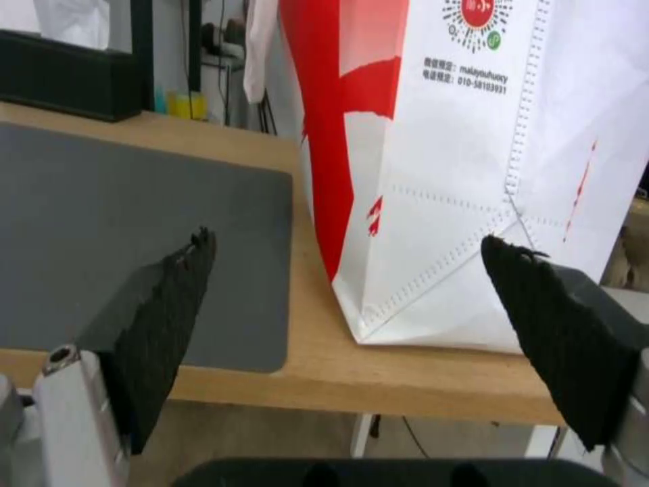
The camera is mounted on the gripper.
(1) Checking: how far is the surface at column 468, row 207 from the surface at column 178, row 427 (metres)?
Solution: About 1.169 metres
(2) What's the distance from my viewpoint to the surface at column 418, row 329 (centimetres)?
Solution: About 25.3 centimetres
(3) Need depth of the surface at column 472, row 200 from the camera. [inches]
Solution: About 9.2 inches
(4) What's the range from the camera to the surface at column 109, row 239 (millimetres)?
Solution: About 315 millimetres
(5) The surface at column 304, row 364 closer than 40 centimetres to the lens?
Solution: Yes
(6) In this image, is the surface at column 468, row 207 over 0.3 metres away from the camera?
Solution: No
